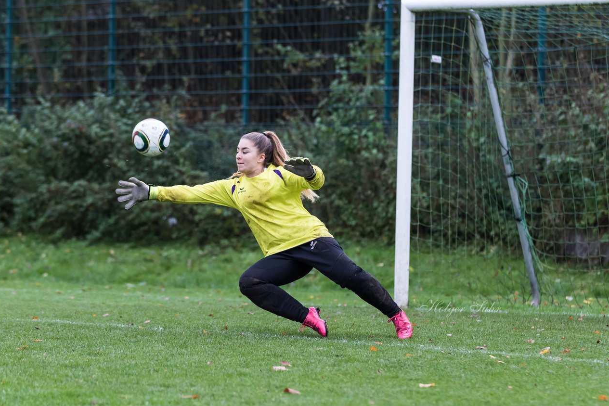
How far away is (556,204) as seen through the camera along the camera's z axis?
1962 centimetres

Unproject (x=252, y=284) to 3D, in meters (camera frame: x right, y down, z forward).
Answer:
(-0.41, 0.64, 10.81)

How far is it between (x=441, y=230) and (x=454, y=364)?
38.7 ft

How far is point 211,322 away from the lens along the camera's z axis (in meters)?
12.9

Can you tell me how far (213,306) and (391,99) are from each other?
10.7 meters

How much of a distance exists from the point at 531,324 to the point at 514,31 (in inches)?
286

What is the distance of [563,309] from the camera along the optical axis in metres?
15.1

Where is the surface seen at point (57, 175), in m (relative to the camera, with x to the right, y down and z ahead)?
(-5.00, -0.56, 27.82)

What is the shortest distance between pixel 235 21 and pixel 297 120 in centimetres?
379

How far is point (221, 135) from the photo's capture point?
27190 mm

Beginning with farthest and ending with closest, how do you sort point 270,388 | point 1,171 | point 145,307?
point 1,171 → point 145,307 → point 270,388

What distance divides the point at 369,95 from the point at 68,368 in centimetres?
1793

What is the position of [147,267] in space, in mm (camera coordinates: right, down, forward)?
(-2708, 1117, 23705)

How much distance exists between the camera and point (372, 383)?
7999mm

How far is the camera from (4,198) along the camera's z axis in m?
28.0

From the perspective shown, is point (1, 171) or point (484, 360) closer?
point (484, 360)

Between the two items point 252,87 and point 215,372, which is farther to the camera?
point 252,87

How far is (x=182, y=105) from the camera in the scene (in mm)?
29004

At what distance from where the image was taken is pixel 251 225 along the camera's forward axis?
448 inches

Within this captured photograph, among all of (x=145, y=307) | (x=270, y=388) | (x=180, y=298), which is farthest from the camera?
(x=180, y=298)

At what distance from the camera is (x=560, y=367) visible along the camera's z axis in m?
8.94

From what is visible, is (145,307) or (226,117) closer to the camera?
(145,307)

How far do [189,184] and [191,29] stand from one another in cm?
554
